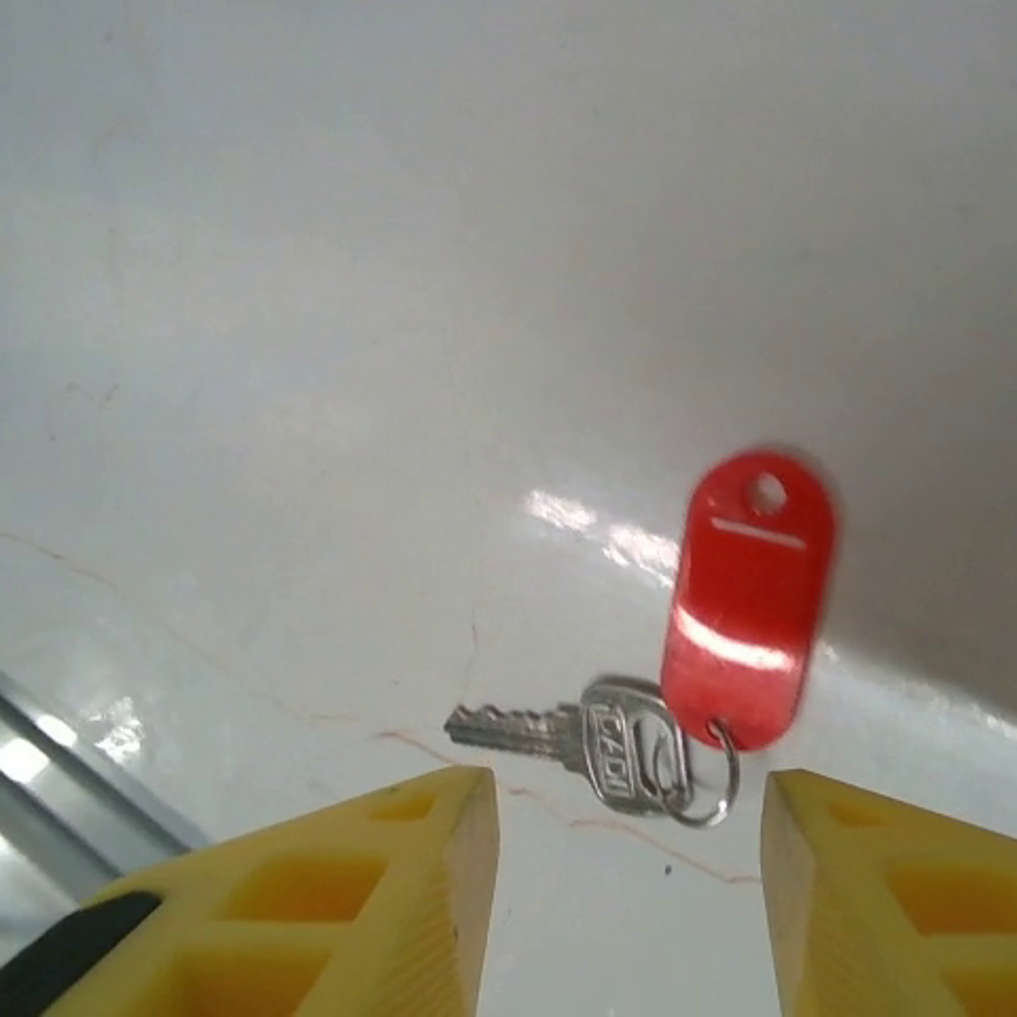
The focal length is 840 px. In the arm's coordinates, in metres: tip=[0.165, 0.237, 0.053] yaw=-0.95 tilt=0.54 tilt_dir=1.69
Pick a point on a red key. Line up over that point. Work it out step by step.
Red key: pixel (757, 551)
Spot straight below the gripper: (752, 676)
Offset right in the picture ≈ 0.000 m
Offset up in the picture ≈ 0.021 m
Picture right, in the arm's axes = (cos(yaw), sin(yaw)) = (cos(-0.95), sin(-0.95)) = (0.582, -0.813)
Picture up, in the arm's axes = (-sin(yaw), cos(yaw)) = (0.813, 0.582)
Move = offset right × picture right + offset up × picture up = 0.000 × (0.582, -0.813) + 0.021 × (0.813, 0.582) = (0.017, 0.012) m
New position = tip + move = (0.165, 0.237) + (0.017, 0.012) = (0.182, 0.249) m
Distance to move = √(0.017² + 0.012²) = 0.021 m
Already lined up (within 0.02 m)? 0.021 ≥ 0.02, so no
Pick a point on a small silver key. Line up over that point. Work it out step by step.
Small silver key: pixel (592, 736)
Spot straight below the gripper: (752, 676)
Offset right in the picture ≈ -0.029 m
Offset up in the picture ≈ -0.017 m
Picture right, in the arm's axes = (cos(yaw), sin(yaw)) = (cos(-0.95), sin(-0.95)) = (0.582, -0.813)
Picture up, in the arm's axes = (-sin(yaw), cos(yaw)) = (0.813, 0.582)
Move = offset right × picture right + offset up × picture up = -0.029 × (0.582, -0.813) + (-0.017) × (0.813, 0.582) = (-0.031, 0.014) m
New position = tip + move = (0.165, 0.237) + (-0.031, 0.014) = (0.134, 0.251) m
Distance to move = √((-0.031)² + 0.014²) = 0.034 m
Already lined up (within 0.02 m)? 0.034 ≥ 0.02, so no
